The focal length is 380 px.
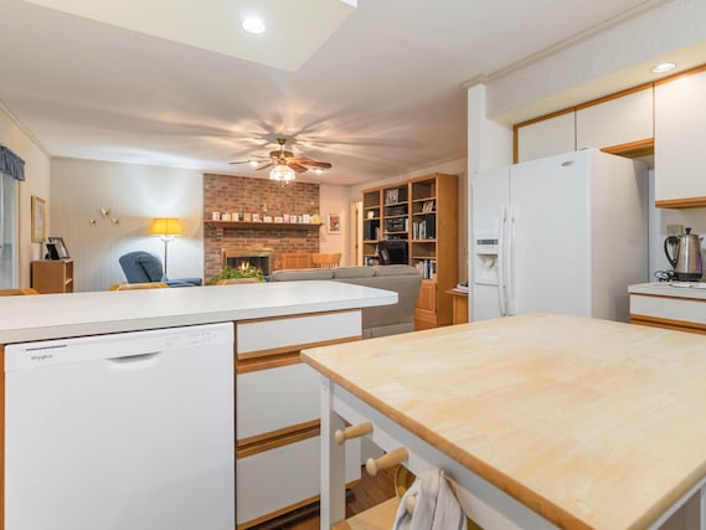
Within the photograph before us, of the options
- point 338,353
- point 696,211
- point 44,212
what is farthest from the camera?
point 44,212

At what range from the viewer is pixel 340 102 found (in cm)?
346

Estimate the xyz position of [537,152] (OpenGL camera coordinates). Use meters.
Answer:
(1.46, 0.89, -2.98)

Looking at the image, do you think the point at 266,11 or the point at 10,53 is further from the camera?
the point at 10,53

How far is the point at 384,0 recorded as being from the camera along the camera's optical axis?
205 cm

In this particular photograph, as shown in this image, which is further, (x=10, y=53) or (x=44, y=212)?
(x=44, y=212)

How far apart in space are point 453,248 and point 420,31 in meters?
3.63

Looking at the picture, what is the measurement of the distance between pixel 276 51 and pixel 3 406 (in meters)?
1.40

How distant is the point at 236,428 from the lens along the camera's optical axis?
1401 millimetres

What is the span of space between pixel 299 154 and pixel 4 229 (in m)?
3.37

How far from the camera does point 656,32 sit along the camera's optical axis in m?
2.08

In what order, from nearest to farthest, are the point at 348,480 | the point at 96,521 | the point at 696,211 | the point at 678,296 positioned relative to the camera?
the point at 96,521 → the point at 348,480 → the point at 678,296 → the point at 696,211

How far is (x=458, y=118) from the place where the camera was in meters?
3.91

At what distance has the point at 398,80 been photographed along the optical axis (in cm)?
302

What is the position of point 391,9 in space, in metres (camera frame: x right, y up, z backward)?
(0.22, 1.44, -2.13)

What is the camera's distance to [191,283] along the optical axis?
5.73 metres

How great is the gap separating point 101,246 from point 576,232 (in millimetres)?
6555

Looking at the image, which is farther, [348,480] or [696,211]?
[696,211]

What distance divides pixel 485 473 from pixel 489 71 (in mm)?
3094

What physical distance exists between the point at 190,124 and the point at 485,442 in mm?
4400

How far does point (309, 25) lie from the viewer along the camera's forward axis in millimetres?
1231

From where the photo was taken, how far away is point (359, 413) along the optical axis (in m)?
0.74

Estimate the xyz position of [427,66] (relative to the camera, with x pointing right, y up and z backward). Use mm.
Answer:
(550, 1466, -2788)
